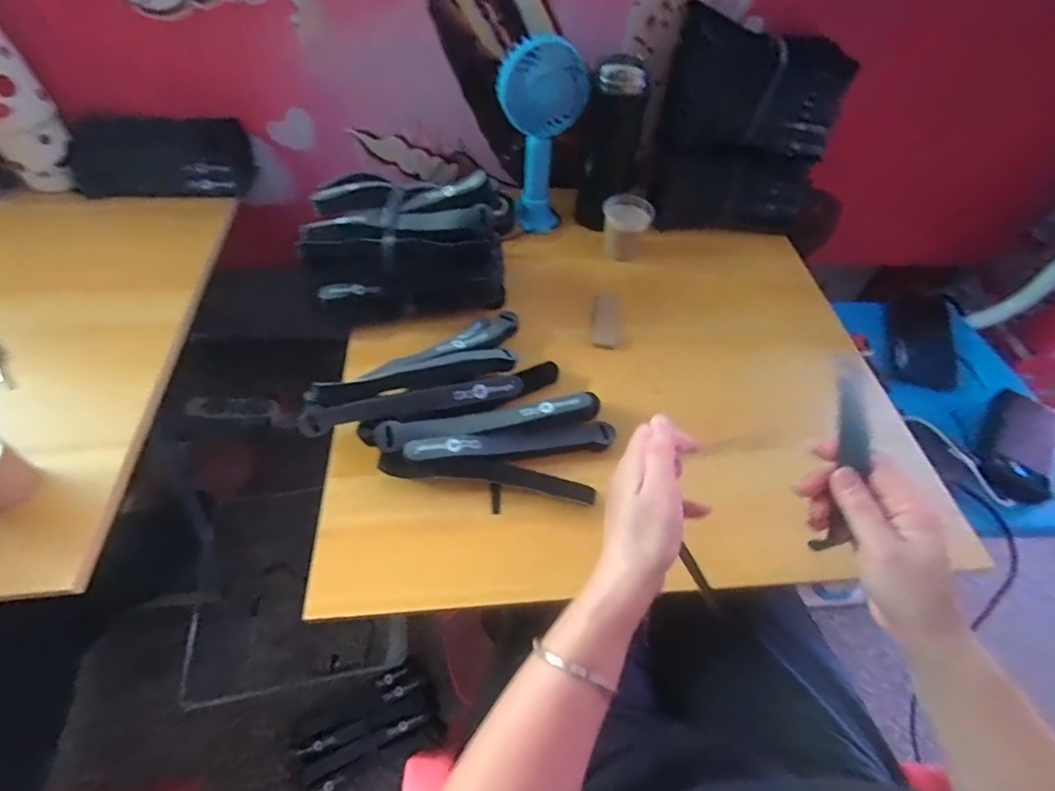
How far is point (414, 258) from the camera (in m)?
0.488
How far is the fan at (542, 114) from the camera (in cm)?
61.8
